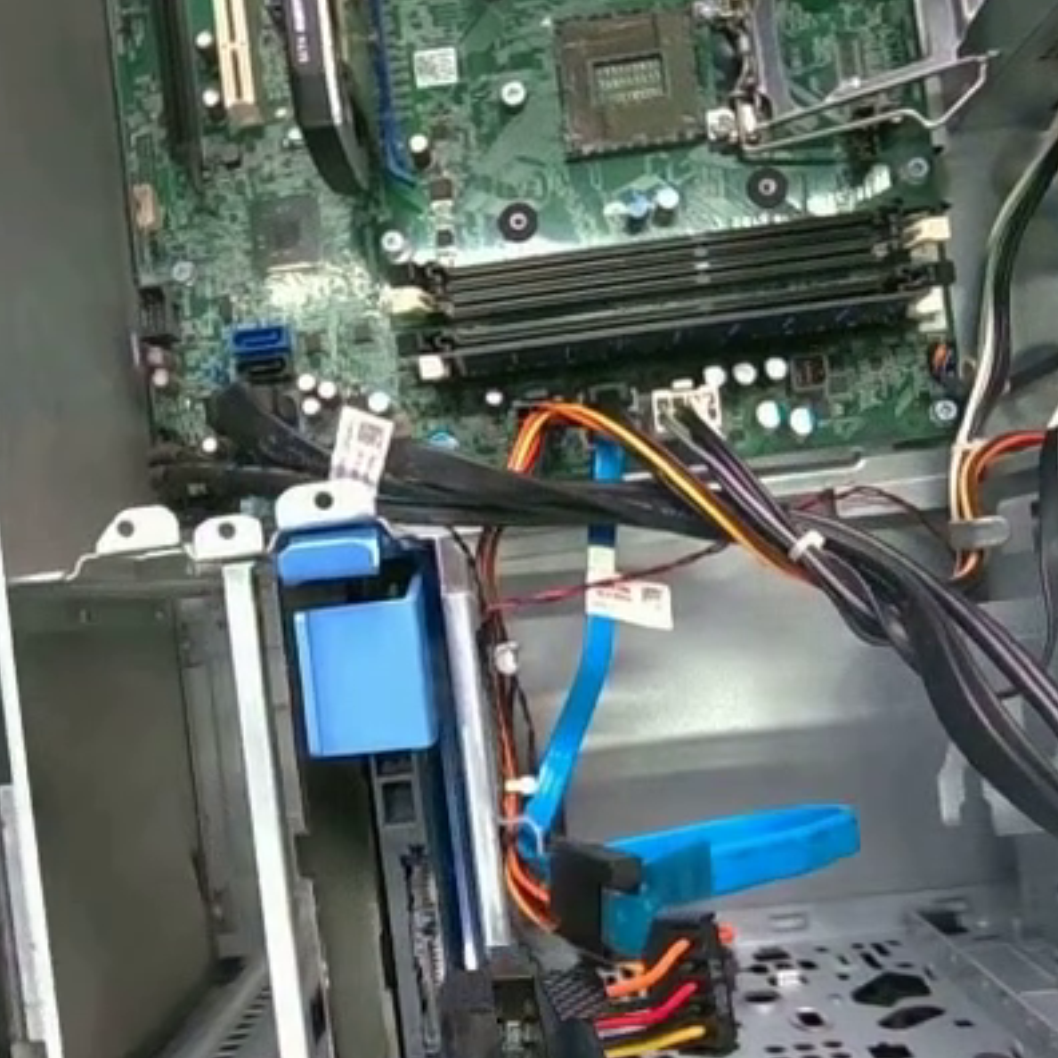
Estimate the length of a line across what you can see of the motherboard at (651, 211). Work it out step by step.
Actual size ≈ 24.3 cm
Edges: (129, 211), (939, 211)
Size in pixels = 939 - 129 = 810 px
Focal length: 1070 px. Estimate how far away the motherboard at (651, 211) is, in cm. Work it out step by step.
Distance from the camera = focal length * actual size / size in pixels = 1070 * 24.3 / 810 = 32.1 cm
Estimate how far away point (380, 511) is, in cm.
26.8
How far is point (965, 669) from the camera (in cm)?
22.6
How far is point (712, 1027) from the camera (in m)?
0.185
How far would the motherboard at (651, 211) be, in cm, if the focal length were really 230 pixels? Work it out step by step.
Distance from the camera = focal length * actual size / size in pixels = 230 * 24.3 / 810 = 6.9 cm
